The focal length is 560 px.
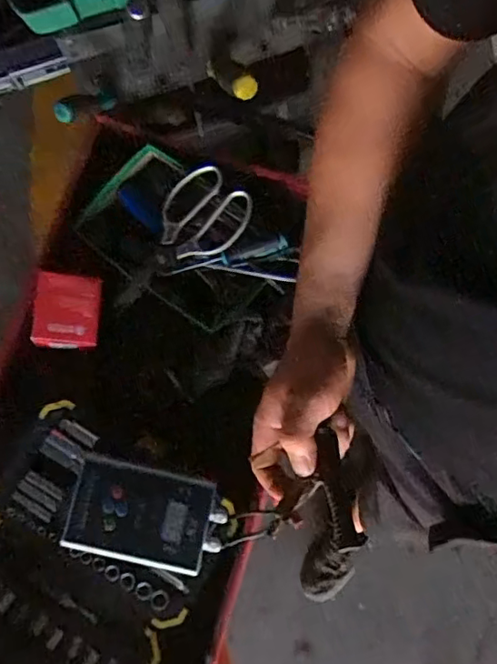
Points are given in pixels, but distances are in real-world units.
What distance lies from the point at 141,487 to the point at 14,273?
3.119ft

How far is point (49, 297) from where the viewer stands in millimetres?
639

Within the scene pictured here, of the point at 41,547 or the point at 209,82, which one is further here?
the point at 209,82

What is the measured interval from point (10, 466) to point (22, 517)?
0.062m

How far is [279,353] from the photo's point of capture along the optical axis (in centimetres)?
67.3

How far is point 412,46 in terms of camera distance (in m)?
0.367

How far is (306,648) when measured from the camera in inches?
51.25

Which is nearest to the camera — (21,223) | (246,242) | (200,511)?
(200,511)

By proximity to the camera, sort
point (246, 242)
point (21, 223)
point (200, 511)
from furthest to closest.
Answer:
1. point (21, 223)
2. point (246, 242)
3. point (200, 511)

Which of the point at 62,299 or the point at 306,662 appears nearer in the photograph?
the point at 62,299

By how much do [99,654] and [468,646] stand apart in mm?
1047

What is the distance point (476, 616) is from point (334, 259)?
1217mm

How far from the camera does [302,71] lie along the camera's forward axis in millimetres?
724

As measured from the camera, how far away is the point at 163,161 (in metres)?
0.697

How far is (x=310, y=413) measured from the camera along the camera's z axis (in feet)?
1.324

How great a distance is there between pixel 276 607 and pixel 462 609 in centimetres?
43.5

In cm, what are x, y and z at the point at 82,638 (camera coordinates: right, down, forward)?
(-17.6, 32.4, 59.6)

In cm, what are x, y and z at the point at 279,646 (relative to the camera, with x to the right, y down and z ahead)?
(7.1, 72.2, 129.1)

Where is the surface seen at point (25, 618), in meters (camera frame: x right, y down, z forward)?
(-0.235, 0.301, 0.593)

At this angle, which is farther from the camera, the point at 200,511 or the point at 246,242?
the point at 246,242

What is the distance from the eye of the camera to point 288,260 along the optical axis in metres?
0.658

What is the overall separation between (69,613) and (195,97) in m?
0.628

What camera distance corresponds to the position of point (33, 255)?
135.5 cm
